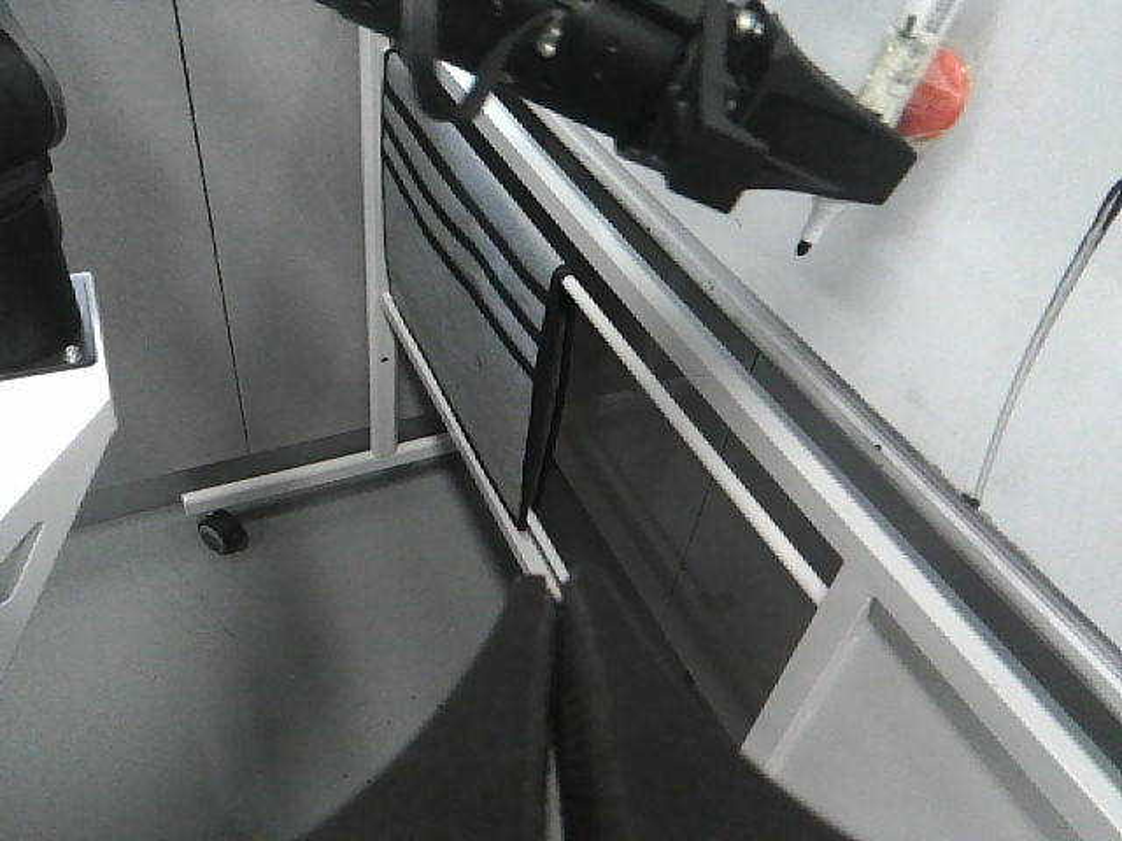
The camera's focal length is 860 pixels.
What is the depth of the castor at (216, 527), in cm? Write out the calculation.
True size ≈ 7.1 cm
Opposite edges: (204, 515), (240, 551)
Apparent size = √((240 - 204)² + (551 - 515)²) = 51 px
Depth = focal length · true size / apparent size = 860 · 7.1 / 51 = 119.7 cm
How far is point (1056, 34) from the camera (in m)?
0.26
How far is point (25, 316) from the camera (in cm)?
42.0
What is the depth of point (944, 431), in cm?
33.4
